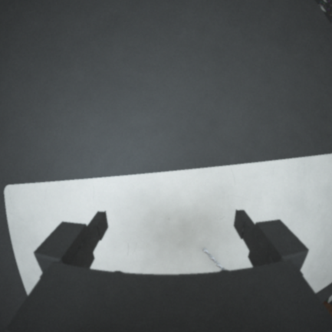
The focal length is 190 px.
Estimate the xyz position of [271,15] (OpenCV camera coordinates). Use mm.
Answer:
(225, -326, 275)

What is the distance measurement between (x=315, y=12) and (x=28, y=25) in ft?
2.410

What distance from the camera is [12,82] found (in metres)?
0.216

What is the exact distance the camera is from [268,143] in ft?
0.807

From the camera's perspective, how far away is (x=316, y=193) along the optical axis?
0.814 ft

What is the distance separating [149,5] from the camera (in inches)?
9.73

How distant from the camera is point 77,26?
0.232 metres

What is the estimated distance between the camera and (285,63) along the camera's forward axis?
0.264m

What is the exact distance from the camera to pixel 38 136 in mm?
216

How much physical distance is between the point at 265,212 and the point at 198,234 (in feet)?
0.333

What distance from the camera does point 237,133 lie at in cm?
24.2

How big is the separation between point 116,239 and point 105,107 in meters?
0.164

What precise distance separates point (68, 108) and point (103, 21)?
16.1 centimetres

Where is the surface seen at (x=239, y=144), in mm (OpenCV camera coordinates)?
(98, -29, 241)

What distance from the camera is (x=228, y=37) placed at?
0.255 metres

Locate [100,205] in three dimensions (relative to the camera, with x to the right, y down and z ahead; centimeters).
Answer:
(-7.8, 4.8, 21.7)

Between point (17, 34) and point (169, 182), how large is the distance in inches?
15.44

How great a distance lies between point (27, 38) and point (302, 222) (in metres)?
0.567
